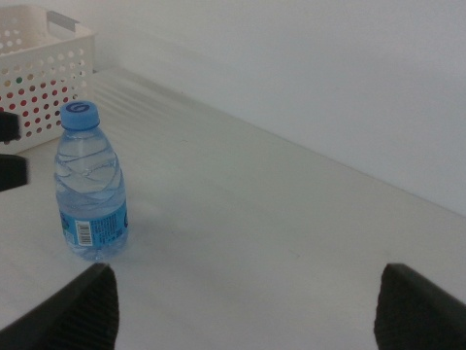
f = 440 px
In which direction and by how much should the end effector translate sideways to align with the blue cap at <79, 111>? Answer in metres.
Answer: For the blue cap at <79, 111>: 0.139m to the left.
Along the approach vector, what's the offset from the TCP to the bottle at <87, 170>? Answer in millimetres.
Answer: About 286mm along the axis.
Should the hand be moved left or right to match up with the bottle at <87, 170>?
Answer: Left, that's it.
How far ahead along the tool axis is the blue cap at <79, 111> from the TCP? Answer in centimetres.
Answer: Approx. 28.4cm.
